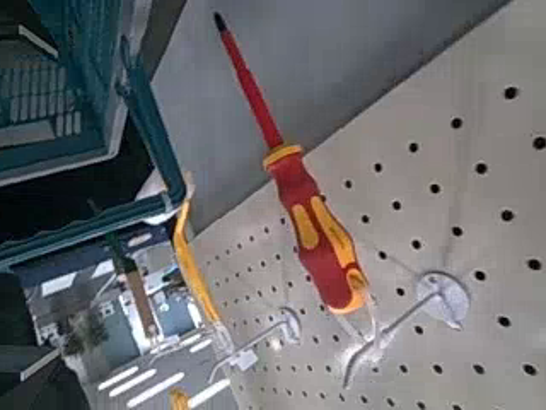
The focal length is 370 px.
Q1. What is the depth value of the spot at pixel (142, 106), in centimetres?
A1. Roughly 26.2 centimetres

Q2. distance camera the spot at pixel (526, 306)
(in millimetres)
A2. Roughly 216 millimetres

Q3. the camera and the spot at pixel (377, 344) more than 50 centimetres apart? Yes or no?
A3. No

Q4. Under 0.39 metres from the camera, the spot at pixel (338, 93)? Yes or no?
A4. Yes

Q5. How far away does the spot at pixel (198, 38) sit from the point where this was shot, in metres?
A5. Roughly 0.444 metres

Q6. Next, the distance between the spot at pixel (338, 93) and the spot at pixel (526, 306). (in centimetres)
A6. Roughly 19.8 centimetres

